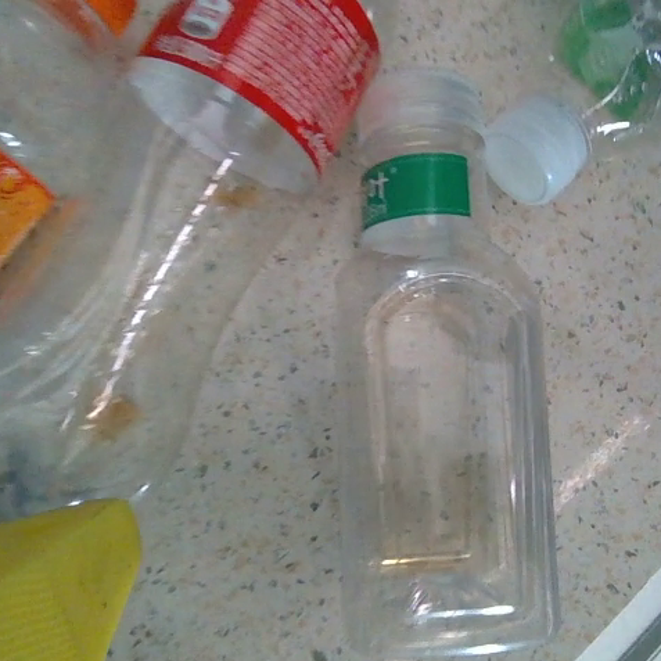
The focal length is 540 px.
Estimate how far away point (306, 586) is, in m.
0.180
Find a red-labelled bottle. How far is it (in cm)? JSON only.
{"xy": [257, 69], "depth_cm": 13.7}
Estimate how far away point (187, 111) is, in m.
0.143
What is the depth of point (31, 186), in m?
0.157
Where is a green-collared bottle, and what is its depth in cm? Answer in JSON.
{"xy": [451, 444], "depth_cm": 17.0}
